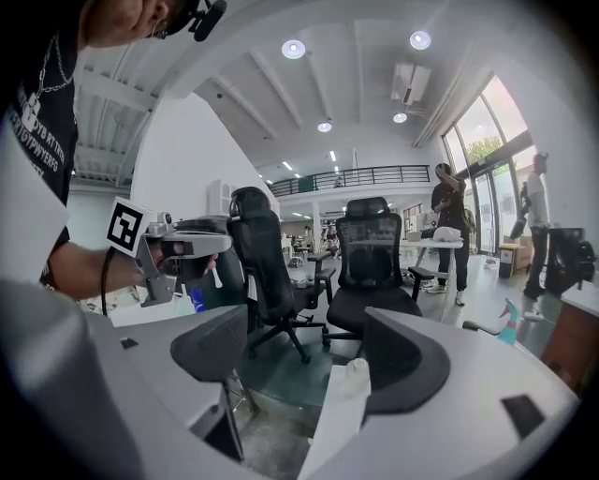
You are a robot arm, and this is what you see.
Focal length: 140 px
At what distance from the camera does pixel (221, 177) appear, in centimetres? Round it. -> The depth is 245 centimetres.
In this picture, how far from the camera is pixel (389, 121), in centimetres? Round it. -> It's 440 centimetres away.
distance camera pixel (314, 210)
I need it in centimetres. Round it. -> About 614 centimetres from the camera.
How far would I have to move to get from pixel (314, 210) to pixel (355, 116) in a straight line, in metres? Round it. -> That's roughly 4.56 metres.
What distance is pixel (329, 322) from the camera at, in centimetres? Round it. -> Approximately 68 centimetres.
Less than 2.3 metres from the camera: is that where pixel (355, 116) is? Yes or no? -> no
